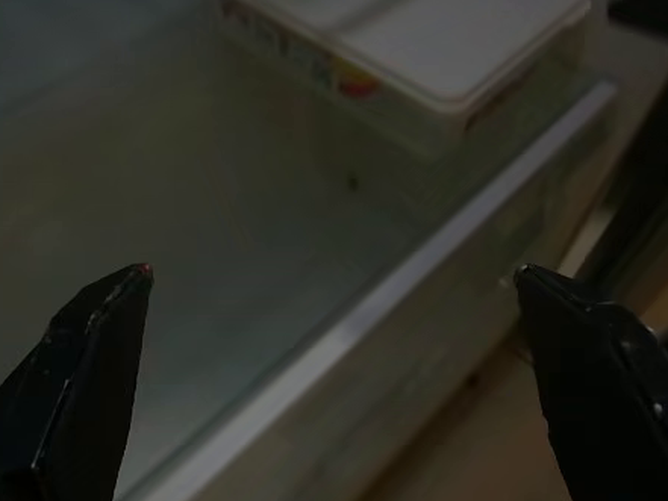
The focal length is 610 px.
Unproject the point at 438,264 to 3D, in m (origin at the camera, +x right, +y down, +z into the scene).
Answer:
(0.051, 0.007, 0.304)

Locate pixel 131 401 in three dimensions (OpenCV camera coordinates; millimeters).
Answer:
(-33, 24, 96)

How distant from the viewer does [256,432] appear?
251mm

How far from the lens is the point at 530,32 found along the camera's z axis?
0.321 m

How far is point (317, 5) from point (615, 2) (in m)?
0.198

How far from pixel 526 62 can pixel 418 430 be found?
0.371 metres

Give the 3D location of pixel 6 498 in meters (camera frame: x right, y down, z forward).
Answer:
(-0.035, 0.026, 0.063)

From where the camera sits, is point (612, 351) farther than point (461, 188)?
No

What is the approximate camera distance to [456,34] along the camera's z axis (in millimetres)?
322

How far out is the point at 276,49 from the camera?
0.359 m

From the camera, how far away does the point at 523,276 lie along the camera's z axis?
0.106 metres

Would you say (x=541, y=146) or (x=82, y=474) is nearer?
(x=82, y=474)

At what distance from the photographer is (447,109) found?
0.302m

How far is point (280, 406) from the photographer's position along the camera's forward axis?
25.8cm

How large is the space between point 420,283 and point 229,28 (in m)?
0.205

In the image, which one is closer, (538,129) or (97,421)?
(97,421)

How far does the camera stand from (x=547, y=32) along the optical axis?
323 mm

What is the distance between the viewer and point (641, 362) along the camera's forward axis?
3.08 inches

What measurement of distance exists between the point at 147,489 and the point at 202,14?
0.314 m

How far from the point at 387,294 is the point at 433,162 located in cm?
8.8
